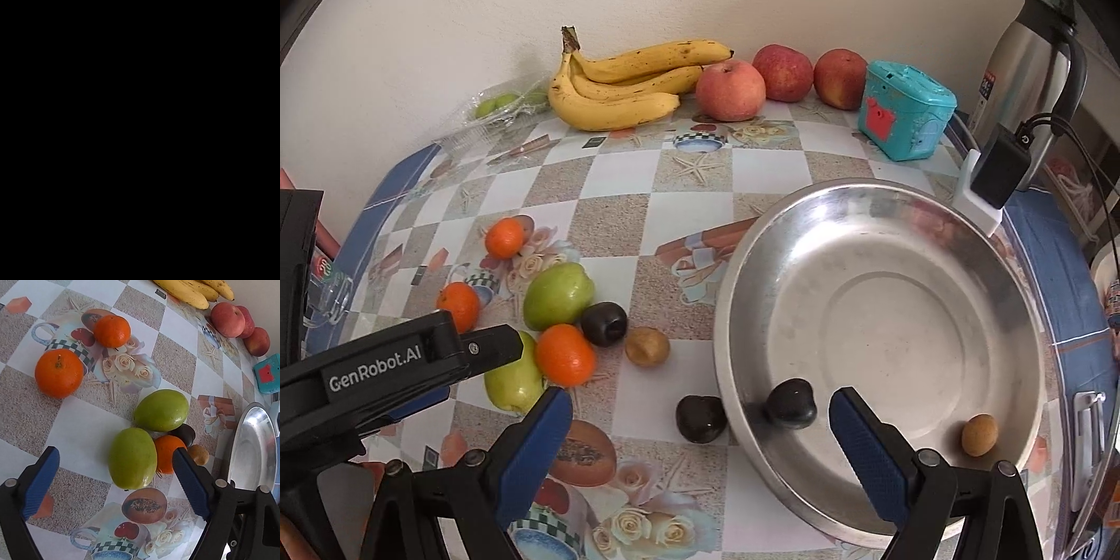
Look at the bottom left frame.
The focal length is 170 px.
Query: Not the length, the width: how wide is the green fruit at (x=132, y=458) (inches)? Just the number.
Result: 1.5
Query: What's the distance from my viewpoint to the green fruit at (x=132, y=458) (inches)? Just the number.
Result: 4.6
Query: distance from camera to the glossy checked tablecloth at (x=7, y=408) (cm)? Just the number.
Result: 12.5
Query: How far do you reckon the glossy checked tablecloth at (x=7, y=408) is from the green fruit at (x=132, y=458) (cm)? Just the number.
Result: 11.1
